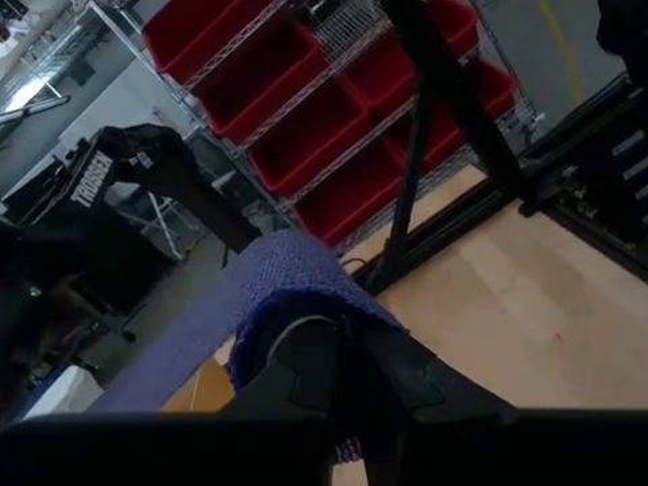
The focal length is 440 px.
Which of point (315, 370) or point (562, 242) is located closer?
point (315, 370)

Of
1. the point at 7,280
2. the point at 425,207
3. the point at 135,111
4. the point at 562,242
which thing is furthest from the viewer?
the point at 135,111

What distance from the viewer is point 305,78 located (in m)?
1.83

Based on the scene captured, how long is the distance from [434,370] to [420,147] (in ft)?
1.95

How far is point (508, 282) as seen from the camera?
0.56 m

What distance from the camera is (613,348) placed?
1.372ft

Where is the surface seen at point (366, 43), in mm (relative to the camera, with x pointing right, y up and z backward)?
(182, 860, -1899)

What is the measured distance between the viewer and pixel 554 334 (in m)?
0.47

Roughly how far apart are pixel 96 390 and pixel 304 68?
197.3 cm

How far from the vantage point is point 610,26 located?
627 mm

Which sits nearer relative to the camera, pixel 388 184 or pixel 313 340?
pixel 313 340

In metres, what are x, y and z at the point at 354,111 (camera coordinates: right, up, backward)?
(0.133, 0.587, -1.963)

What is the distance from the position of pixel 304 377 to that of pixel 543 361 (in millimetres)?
460

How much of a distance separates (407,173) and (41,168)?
4987 mm

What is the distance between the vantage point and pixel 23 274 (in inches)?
12.39

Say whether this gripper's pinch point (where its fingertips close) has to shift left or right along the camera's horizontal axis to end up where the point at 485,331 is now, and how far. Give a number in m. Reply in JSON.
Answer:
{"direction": "right", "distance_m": 0.187}

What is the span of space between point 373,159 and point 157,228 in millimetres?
3518

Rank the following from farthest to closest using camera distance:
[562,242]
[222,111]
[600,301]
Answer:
1. [222,111]
2. [562,242]
3. [600,301]

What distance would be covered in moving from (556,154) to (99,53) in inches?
197.20

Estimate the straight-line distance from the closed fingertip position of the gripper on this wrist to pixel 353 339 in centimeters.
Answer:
2.1

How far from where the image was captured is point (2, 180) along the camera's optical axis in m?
4.65

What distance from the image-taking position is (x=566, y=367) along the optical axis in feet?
1.42

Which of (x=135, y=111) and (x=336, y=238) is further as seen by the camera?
(x=135, y=111)

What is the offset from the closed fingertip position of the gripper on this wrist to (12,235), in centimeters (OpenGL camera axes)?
(-23.9, 2.6, -20.6)

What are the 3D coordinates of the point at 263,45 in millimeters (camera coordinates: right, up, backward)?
(-257, 840, -1850)

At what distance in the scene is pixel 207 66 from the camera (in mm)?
1744

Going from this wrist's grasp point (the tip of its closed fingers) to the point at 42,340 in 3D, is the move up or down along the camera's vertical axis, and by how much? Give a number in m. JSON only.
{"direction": "down", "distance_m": 0.048}
